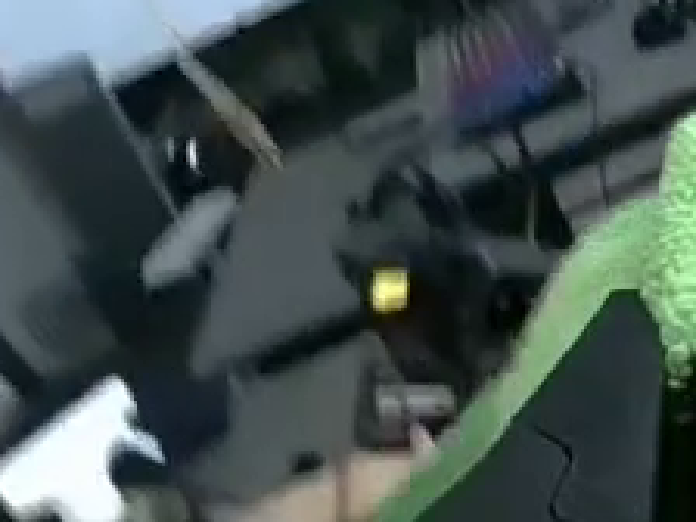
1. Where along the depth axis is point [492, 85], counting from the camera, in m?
1.200
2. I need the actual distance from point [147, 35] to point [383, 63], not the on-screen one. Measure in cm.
72.8
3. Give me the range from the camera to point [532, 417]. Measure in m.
0.076
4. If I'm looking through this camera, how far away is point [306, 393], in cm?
117.9
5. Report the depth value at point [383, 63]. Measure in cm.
328.5
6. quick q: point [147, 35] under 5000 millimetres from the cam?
yes
